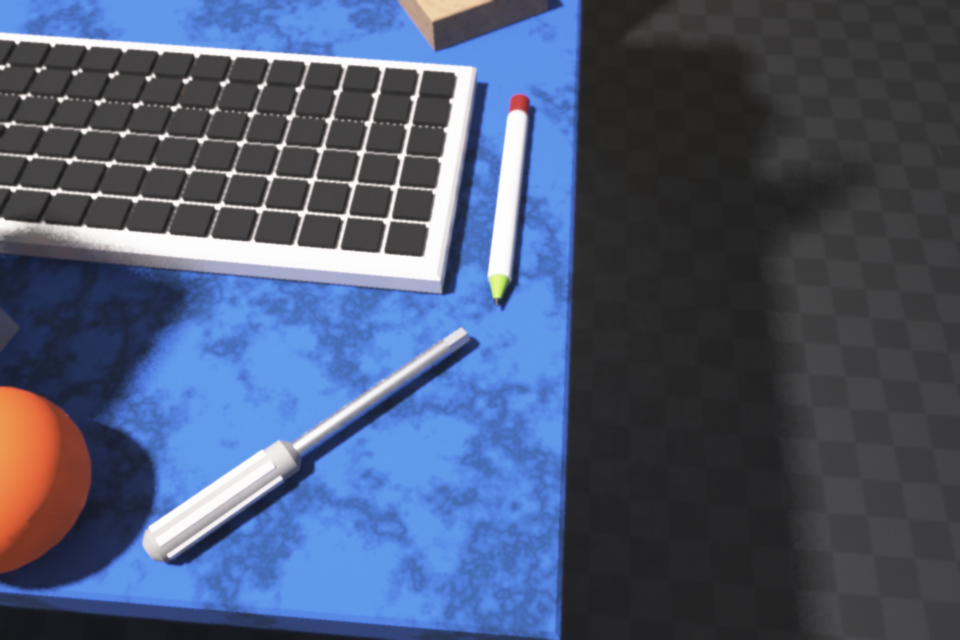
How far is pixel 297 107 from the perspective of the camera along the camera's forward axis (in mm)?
403

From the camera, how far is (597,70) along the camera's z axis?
4.287 ft

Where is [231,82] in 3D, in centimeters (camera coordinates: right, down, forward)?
(-12.3, -11.8, 41.6)

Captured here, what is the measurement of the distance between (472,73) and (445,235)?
0.332 ft

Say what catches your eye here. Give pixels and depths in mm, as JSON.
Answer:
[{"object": "pen", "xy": [509, 197], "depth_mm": 381}]

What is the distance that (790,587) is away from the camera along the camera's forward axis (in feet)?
2.93

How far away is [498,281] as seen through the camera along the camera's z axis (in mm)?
359

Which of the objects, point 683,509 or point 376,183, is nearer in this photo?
point 376,183

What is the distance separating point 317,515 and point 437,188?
0.503 feet

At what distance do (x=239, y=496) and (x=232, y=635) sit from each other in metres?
0.65

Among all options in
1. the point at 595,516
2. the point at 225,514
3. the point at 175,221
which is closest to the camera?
the point at 225,514

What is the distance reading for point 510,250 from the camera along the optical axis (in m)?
0.37

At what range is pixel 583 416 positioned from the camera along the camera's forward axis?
1.00m

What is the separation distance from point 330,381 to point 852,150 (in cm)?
109.0

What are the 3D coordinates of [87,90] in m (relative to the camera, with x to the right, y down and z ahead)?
(-0.192, -0.112, 0.411)

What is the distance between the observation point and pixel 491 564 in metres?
0.30

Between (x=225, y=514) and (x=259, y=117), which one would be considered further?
(x=259, y=117)

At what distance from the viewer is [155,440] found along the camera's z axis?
0.33 metres
